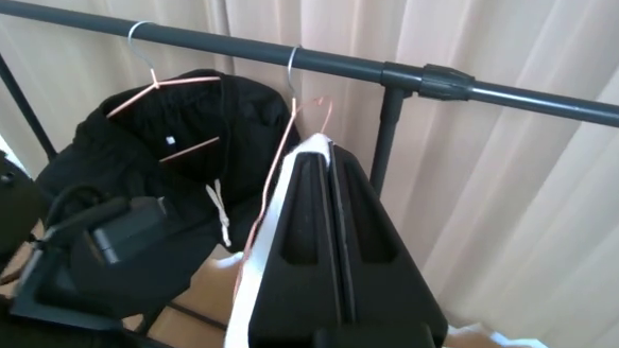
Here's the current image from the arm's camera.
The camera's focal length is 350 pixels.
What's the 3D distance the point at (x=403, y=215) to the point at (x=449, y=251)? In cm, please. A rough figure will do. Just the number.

18

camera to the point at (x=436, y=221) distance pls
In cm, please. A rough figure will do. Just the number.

102

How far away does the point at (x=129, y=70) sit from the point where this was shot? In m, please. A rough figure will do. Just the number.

1.04

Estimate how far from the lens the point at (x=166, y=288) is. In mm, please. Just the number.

713

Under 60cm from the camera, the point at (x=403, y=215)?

Nope.

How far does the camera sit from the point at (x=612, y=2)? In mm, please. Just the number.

559

